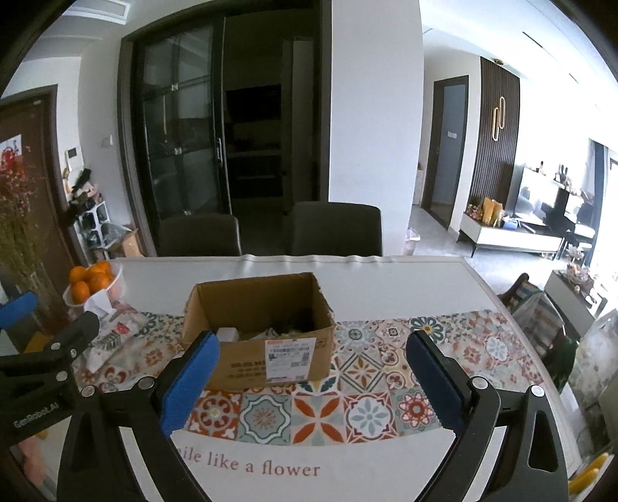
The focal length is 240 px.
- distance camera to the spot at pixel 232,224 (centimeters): 82.3
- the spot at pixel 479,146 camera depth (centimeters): 193.0
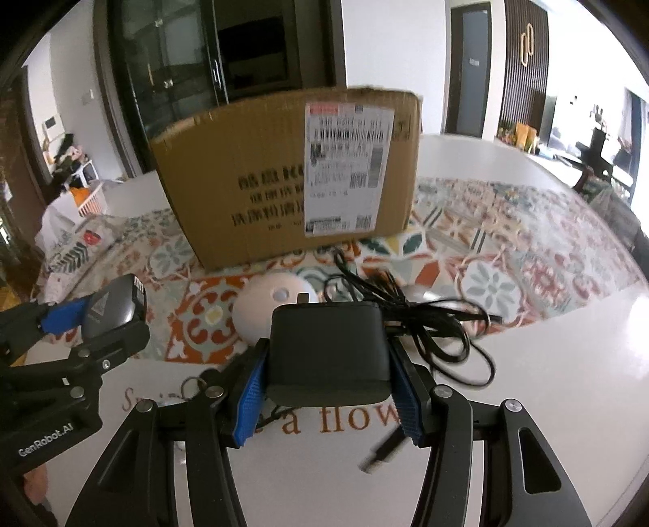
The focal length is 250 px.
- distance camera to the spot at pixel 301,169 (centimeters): 19.5
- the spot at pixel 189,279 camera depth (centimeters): 25.6
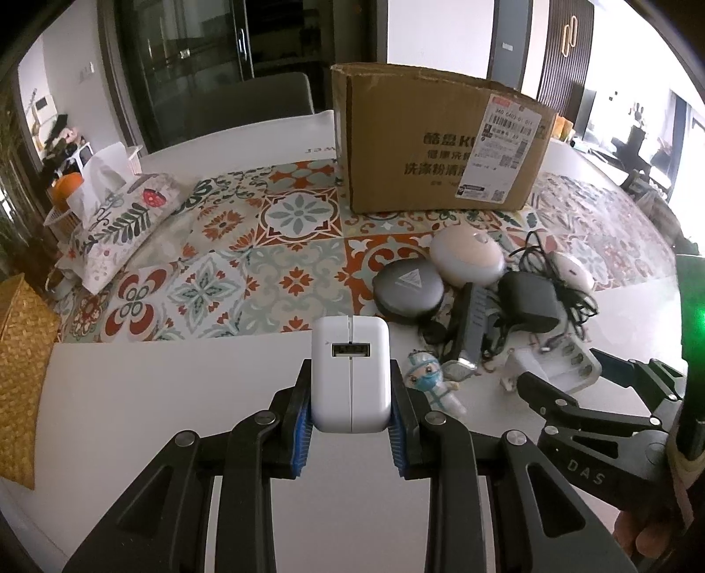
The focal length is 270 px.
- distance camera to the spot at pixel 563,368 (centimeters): 16.8
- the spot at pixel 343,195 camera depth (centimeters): 31.5
